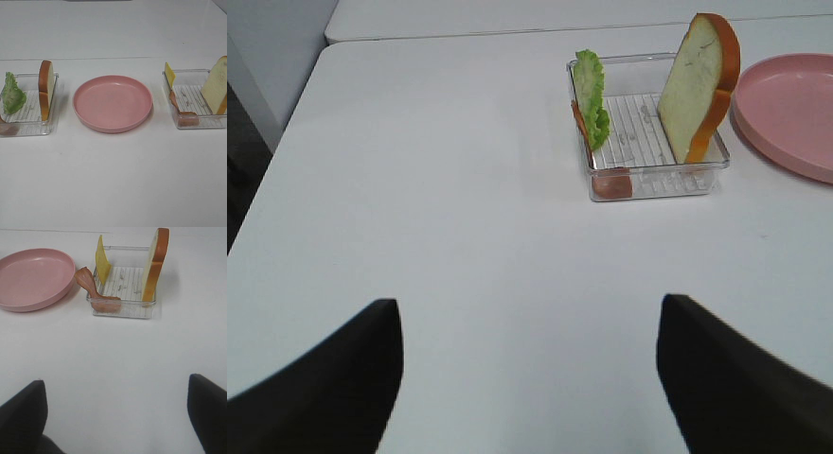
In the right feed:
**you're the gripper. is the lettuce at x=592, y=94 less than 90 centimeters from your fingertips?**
yes

